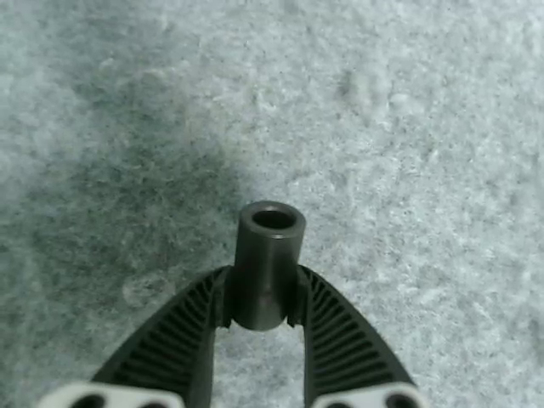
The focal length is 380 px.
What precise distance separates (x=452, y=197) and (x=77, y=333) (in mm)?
162

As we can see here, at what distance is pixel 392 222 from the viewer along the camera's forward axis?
0.167 m

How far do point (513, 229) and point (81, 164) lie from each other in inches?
7.43

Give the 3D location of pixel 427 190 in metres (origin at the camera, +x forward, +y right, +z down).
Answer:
(0.174, 0.066, -0.006)

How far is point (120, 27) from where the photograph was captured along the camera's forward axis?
165 mm

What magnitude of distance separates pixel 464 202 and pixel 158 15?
161mm

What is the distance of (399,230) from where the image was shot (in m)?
0.167

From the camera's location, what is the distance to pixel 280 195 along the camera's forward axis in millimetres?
161

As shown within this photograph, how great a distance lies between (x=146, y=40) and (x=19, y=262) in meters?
0.102

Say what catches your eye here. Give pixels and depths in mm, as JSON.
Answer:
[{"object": "dark sleeve", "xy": [266, 259], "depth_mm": 108}]

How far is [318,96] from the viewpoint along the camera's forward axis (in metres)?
0.175

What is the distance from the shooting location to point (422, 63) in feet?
0.627

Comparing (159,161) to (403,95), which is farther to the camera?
(403,95)

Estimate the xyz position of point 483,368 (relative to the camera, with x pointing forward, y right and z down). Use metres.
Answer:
(0.159, 0.083, 0.068)

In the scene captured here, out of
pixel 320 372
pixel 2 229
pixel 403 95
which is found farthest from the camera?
pixel 403 95

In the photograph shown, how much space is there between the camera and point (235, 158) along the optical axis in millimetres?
161

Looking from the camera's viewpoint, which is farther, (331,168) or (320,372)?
(331,168)

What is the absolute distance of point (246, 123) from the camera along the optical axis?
165 mm
